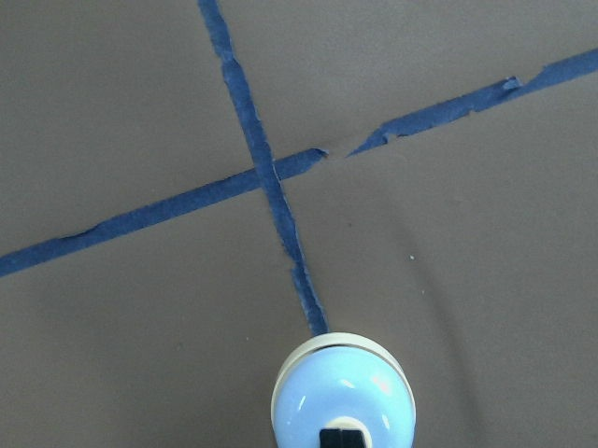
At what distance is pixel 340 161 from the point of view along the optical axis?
0.21 metres

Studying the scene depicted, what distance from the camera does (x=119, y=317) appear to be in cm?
21.3

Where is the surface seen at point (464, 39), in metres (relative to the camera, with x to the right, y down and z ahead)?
(0.078, -0.087, 0.205)

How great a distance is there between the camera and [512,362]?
201 mm

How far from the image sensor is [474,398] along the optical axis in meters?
0.20

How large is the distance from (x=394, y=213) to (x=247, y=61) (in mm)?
103

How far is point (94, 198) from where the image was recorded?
21.5 centimetres

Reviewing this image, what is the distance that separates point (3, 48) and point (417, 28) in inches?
8.23

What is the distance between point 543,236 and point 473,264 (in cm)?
3.5

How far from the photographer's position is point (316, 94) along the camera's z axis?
209 mm

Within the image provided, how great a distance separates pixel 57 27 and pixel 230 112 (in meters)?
0.10

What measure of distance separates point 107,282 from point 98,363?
40 mm

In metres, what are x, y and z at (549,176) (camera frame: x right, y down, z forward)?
(0.116, -0.021, 0.201)

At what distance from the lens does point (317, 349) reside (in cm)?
19.1

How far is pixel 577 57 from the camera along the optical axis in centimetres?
20.1

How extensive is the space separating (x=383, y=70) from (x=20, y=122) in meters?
0.18

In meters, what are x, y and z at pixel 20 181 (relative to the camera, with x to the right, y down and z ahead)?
(-0.142, -0.021, 0.218)

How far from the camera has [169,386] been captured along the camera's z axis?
21.1cm
